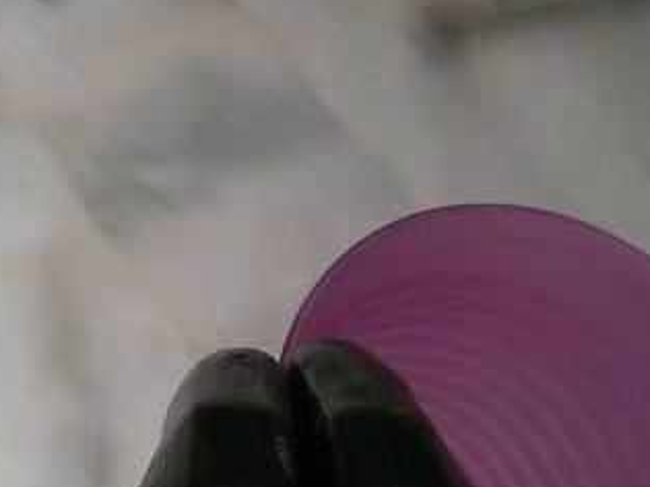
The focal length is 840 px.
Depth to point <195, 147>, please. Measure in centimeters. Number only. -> 84.2
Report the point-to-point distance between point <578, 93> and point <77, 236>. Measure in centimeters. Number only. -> 50.6
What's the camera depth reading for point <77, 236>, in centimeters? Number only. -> 81.3
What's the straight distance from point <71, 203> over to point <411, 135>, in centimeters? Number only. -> 34.2
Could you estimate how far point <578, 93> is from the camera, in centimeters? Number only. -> 85.9
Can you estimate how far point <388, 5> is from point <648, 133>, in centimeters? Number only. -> 28.0
